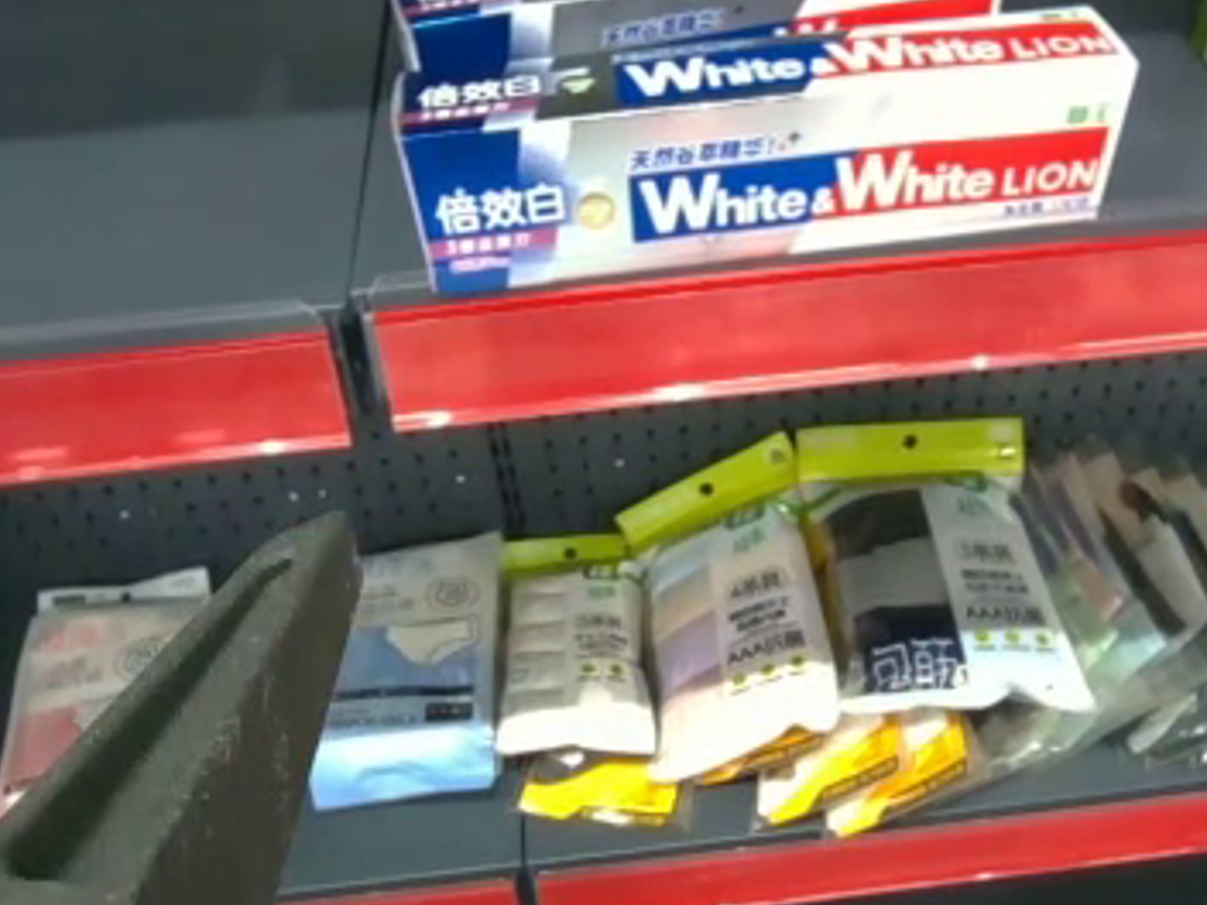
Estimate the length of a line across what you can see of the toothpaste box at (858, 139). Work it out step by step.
Actual size ≈ 22.4 cm
Endpoints: (412, 187), (1125, 111)
Apparent size = √((1125 - 412)² + (187 - 111)²) = 717 px
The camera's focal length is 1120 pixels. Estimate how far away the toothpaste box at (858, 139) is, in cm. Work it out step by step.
Distance from the camera = focal length · actual size / apparent size = 1120 · 22.4 / 717 = 35.0 cm
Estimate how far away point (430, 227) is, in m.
0.347
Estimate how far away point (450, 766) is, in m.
0.700
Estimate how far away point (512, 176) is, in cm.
33.8
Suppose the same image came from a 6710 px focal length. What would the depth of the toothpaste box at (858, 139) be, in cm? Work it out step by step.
Distance from the camera = focal length · actual size / apparent size = 6710 · 22.4 / 717 = 209.6 cm
